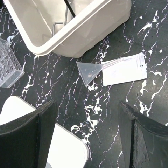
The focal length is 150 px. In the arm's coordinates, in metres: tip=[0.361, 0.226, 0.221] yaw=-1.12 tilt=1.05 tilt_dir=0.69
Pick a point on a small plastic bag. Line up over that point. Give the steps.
Small plastic bag: pixel (124, 70)
Spot straight below the gripper: (124, 104)
Gap right in the picture ≈ 0.004 m
Gap up in the picture ≈ 0.075 m
Picture right, in the arm's axes = (cos(yaw), sin(yaw)) = (cos(-1.12), sin(-1.12)) = (0.436, -0.900)
Picture up, in the arm's axes = (-sin(yaw), cos(yaw)) = (0.900, 0.436)
Move = gap right × picture right + gap up × picture up = 0.004 × (0.436, -0.900) + 0.075 × (0.900, 0.436) = (0.069, 0.029) m
New position = tip + move = (0.361, 0.226) + (0.069, 0.029) = (0.430, 0.255) m
Distance to move = √(0.069² + 0.029²) = 0.075 m
Lined up already (within 0.02 m)? 0.075 ≥ 0.02, so no
